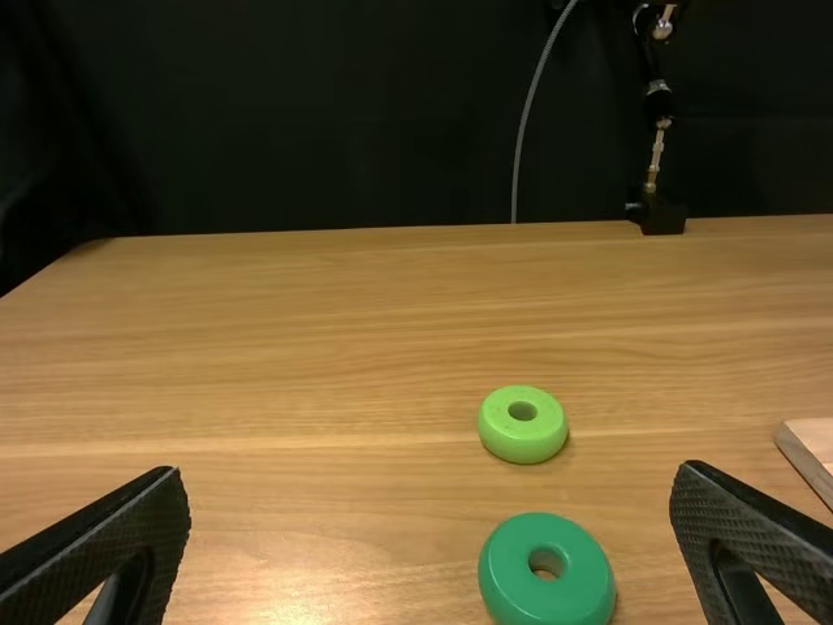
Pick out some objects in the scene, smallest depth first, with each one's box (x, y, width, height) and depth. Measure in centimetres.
dark green ring: [479, 513, 137, 112], 20.3 cm
light green ring: [478, 385, 91, 79], 28.3 cm
wooden board: [0, 216, 833, 409], 34.7 cm

